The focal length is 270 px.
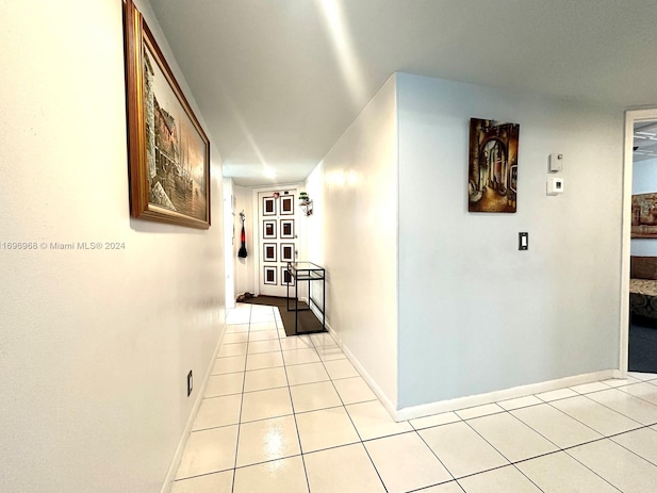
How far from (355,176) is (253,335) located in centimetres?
235

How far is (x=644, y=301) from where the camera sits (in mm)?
3503

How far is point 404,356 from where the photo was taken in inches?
72.3

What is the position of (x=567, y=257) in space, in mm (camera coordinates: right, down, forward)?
(1939, 87, 2162)

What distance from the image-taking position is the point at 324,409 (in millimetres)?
1952

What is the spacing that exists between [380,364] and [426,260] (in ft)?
2.90

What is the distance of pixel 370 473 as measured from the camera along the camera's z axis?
4.68 feet

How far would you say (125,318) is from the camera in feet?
3.16

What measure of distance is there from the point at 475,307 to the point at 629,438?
3.70 feet

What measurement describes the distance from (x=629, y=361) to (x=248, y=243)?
19.0ft

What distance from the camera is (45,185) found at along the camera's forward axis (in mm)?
622

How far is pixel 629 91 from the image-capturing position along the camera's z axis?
2002mm

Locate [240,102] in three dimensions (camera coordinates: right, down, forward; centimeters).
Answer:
(-71, -116, 216)

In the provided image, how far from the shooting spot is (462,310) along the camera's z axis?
76.5 inches

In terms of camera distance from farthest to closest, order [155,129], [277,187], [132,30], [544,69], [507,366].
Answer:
[277,187] > [507,366] > [544,69] > [155,129] > [132,30]

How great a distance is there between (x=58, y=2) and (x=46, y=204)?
0.51m

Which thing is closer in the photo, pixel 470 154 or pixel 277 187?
pixel 470 154

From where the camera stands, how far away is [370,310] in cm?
223

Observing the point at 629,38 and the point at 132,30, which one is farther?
the point at 629,38

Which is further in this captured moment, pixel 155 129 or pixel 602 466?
pixel 602 466

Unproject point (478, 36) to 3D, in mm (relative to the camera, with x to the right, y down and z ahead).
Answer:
(821, -1144, 1452)

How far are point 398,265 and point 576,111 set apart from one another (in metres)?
1.96

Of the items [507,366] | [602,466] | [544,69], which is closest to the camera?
[602,466]
